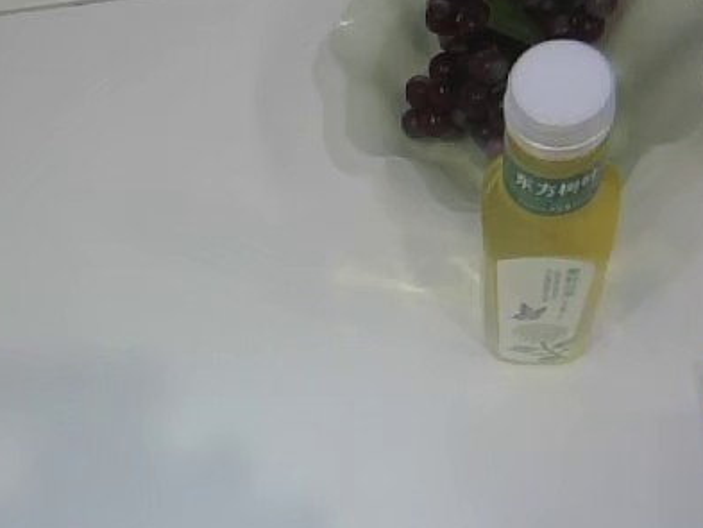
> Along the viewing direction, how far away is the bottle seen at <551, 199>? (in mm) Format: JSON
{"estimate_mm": 356}
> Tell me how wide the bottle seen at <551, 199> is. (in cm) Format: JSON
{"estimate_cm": 5.8}
